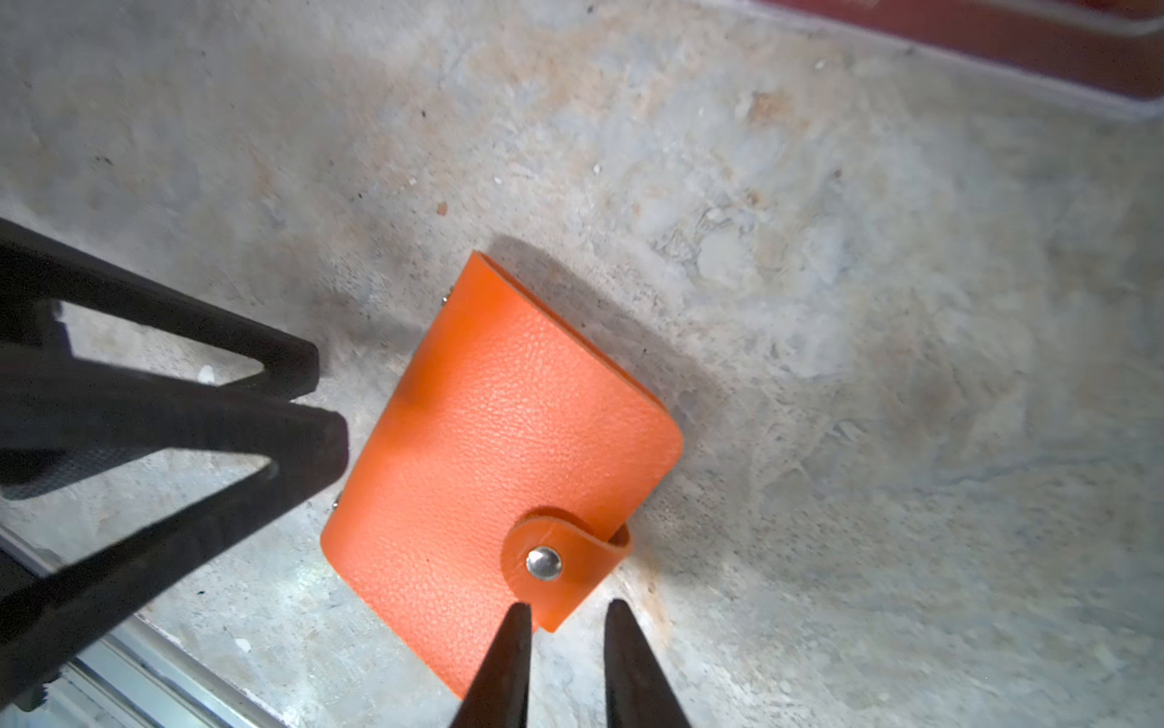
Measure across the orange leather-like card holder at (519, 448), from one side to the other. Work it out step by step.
Actual span ≈ 7.7 cm
Edges: (387, 404), (599, 582)
Apparent span = √((599 − 387)² + (582 − 404)²) = 277 px
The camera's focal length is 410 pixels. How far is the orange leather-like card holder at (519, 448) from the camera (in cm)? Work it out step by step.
Distance = focal length × actual span / apparent span = 410 × 7.7 / 277 = 11.4 cm
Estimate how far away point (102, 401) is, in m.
0.063
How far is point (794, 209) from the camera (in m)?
0.097
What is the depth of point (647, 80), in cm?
10.2
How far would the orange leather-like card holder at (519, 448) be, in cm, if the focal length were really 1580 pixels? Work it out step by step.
Distance = focal length × actual span / apparent span = 1580 × 7.7 / 277 = 43.9 cm
